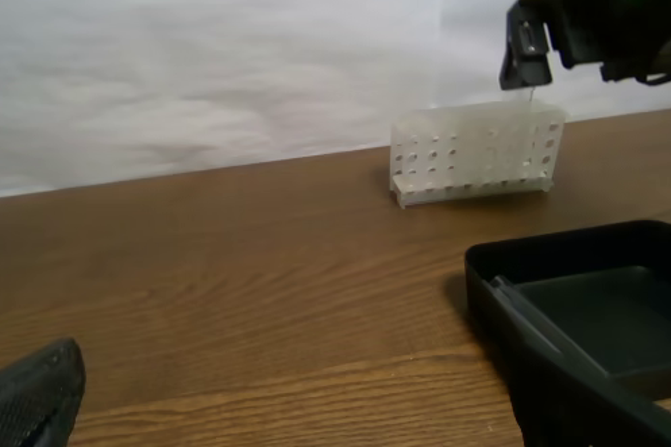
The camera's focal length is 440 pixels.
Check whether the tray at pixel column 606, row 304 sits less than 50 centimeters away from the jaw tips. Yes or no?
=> yes
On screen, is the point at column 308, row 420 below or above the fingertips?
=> below
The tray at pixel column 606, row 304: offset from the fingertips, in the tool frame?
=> right by 23.4 centimeters; down by 14.8 centimeters; forward by 21.5 centimeters
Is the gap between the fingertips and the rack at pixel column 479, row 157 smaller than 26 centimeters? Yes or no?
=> no
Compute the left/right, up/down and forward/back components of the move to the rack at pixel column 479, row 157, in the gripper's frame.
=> right by 17.9 centimeters; down by 9.2 centimeters; forward by 38.9 centimeters
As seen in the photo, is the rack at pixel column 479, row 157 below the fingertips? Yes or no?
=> no
